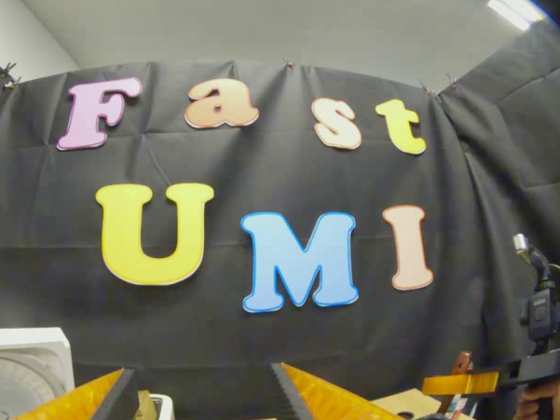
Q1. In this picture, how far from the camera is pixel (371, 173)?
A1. 1042 millimetres

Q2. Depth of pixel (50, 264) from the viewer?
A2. 688 millimetres

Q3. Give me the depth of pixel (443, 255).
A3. 1023 millimetres

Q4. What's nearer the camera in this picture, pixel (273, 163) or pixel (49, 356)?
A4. Pixel (49, 356)

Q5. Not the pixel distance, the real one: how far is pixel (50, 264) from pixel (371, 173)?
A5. 1128 millimetres

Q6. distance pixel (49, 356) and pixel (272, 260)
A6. 685 millimetres

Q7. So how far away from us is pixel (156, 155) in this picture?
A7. 895 millimetres

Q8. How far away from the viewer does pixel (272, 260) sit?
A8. 883 millimetres

